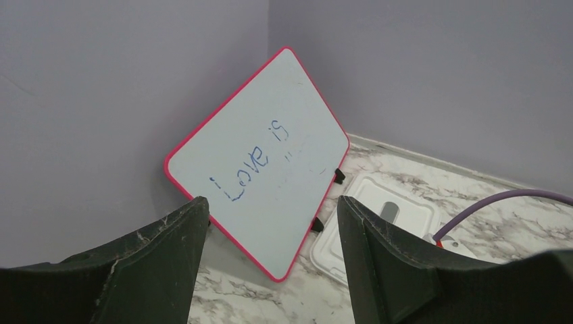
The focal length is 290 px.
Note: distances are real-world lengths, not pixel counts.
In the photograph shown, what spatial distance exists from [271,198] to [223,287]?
0.601 ft

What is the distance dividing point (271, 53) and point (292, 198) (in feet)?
1.32

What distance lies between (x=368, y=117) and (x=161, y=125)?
0.55m

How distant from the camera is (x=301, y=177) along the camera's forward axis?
607mm

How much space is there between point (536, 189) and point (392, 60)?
0.53m

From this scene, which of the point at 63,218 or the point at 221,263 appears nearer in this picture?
the point at 63,218

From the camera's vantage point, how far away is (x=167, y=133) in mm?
451

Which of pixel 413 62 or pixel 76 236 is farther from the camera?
pixel 413 62

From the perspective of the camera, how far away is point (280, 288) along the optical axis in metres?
0.53

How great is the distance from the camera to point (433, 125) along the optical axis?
754mm

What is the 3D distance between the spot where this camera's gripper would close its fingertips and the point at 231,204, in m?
0.34

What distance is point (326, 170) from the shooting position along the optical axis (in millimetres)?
673

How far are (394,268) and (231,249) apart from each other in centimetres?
53.9

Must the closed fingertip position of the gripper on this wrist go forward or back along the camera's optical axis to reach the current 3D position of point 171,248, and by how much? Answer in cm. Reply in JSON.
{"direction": "back", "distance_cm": 5.3}

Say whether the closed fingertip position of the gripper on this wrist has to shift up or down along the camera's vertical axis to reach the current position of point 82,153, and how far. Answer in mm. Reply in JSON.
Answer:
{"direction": "up", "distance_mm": 32}

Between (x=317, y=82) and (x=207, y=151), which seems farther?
(x=317, y=82)

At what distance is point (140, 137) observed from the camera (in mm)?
399

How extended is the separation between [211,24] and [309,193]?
0.36 m

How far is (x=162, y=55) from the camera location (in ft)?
1.29

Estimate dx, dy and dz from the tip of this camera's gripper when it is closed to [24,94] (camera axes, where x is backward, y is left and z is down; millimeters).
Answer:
(-101, 222, -80)

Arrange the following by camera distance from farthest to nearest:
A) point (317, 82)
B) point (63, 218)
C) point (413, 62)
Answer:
point (317, 82)
point (413, 62)
point (63, 218)

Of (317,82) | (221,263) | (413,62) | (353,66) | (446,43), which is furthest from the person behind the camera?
(317,82)

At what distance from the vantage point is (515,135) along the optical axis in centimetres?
69.8

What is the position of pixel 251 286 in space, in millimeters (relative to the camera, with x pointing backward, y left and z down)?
(-531, 70, 221)

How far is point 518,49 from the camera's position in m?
0.57

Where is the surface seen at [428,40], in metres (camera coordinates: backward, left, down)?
(-0.617, -0.295, -0.267)

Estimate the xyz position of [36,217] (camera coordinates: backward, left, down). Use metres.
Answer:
(-0.290, 0.253, 0.052)
